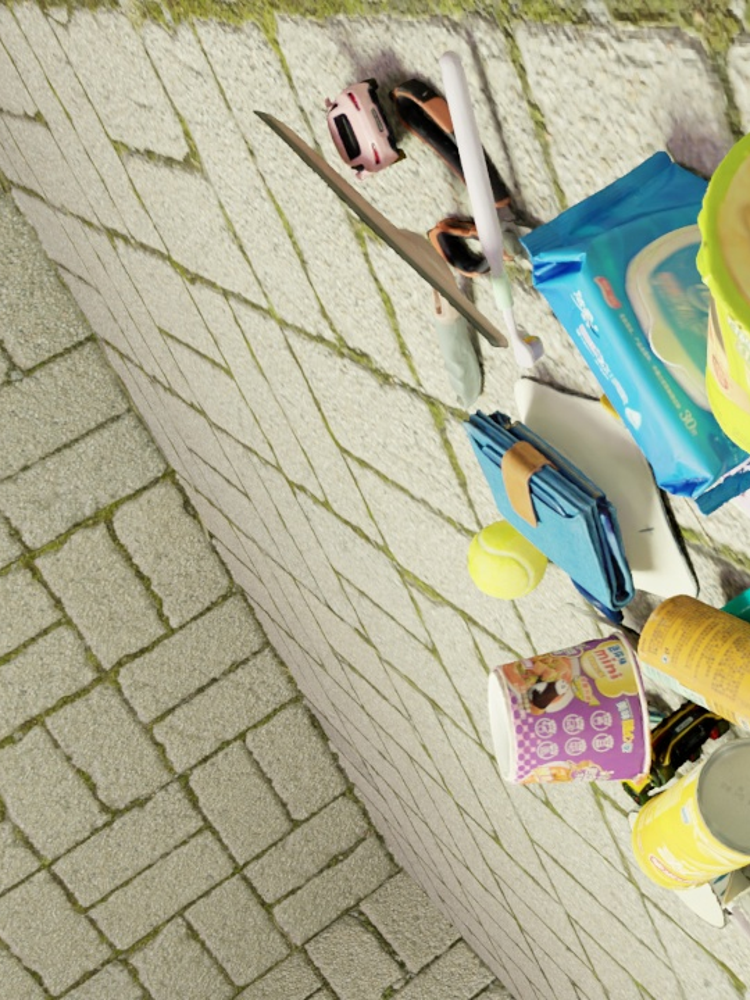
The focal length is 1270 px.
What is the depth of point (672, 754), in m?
0.953
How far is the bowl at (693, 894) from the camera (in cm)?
102.9
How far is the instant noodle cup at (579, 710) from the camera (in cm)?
91.4
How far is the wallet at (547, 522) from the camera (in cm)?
83.8
